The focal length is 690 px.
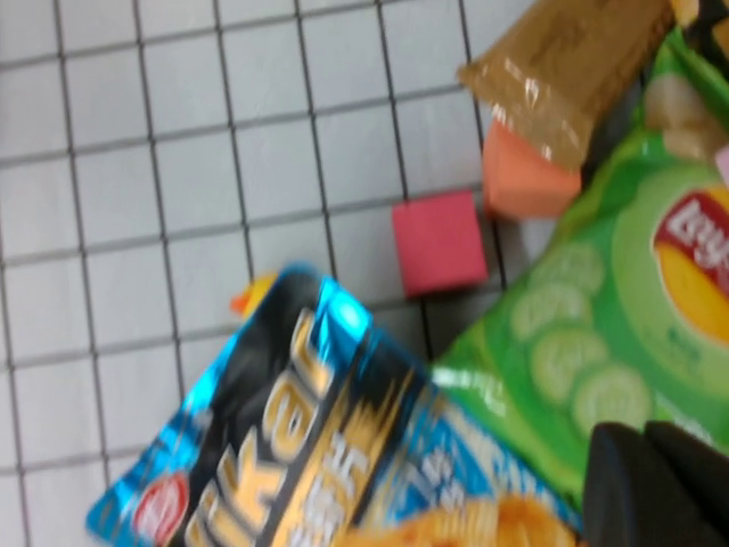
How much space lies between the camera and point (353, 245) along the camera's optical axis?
36.1 cm

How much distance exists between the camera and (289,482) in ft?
0.933

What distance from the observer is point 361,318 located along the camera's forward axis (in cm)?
28.3

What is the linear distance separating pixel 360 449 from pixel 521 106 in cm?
15.4

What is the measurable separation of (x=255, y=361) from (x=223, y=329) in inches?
2.80

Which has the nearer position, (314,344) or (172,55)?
(314,344)

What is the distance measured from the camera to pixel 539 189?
299 mm

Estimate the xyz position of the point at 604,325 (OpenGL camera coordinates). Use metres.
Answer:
(0.095, -0.014, -0.272)

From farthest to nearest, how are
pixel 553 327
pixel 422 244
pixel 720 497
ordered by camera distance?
pixel 422 244
pixel 553 327
pixel 720 497

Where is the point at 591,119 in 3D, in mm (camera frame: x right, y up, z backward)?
(94, 70, -286)

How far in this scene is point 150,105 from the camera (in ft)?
1.225

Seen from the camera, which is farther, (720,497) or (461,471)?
(461,471)

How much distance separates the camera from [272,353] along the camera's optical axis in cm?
29.1

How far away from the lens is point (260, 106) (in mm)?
369

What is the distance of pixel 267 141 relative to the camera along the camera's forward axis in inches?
14.48

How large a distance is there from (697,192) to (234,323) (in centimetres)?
22.3

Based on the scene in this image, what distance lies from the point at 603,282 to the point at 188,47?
0.249 m

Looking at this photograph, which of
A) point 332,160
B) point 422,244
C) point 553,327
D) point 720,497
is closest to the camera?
point 720,497

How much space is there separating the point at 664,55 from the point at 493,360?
6.01 inches

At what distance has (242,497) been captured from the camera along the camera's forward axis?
0.942ft

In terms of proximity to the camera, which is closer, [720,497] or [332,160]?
[720,497]

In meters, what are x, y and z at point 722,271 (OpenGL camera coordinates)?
(0.143, 0.007, -0.276)

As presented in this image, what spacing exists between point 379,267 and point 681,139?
0.494 feet
